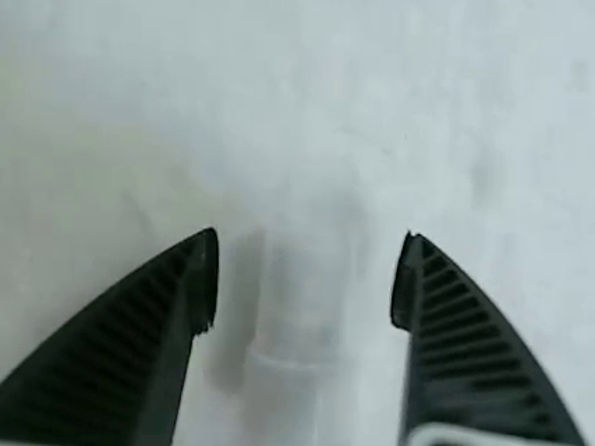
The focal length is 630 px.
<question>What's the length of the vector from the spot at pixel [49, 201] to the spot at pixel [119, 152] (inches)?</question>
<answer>0.8 inches</answer>
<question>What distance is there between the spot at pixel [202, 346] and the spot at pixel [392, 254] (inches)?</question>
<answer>2.1 inches</answer>
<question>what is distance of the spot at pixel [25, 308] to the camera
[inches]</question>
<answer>5.8 inches</answer>
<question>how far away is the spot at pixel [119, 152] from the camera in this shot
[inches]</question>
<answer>6.0 inches</answer>
